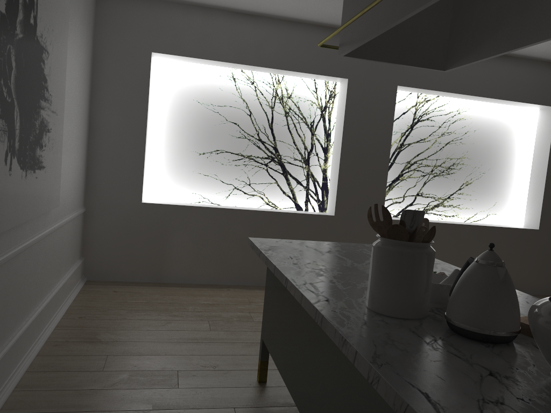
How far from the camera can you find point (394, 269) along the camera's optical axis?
1280 millimetres

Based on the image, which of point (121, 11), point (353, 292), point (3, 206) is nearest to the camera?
point (353, 292)

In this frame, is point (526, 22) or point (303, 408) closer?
point (526, 22)

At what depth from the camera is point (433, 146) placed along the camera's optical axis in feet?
16.6

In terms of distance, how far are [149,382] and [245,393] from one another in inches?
18.6

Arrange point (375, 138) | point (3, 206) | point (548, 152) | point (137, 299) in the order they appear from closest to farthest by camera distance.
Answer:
point (3, 206) < point (137, 299) < point (375, 138) < point (548, 152)

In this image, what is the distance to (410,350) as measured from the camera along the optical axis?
106cm

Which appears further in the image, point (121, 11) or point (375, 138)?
point (375, 138)

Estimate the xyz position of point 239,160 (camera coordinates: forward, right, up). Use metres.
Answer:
(4.62, -0.35, 0.45)

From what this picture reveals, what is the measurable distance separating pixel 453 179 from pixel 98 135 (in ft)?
11.8

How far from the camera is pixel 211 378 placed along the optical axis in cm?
242

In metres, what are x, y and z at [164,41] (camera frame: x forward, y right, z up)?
(3.98, -0.92, 1.37)

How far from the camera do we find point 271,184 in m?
4.71

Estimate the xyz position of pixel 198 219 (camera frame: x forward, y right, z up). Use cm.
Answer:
(419, -68, -12)

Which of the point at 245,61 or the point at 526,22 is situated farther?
the point at 245,61

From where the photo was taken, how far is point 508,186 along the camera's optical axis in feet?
17.4

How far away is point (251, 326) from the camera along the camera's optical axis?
3242mm

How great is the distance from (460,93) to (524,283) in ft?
6.90

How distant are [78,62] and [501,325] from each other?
316 centimetres

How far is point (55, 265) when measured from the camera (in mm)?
3029

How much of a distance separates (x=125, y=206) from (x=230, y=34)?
172 cm

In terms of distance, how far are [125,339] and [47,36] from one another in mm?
1705

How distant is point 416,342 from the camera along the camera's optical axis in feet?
3.65
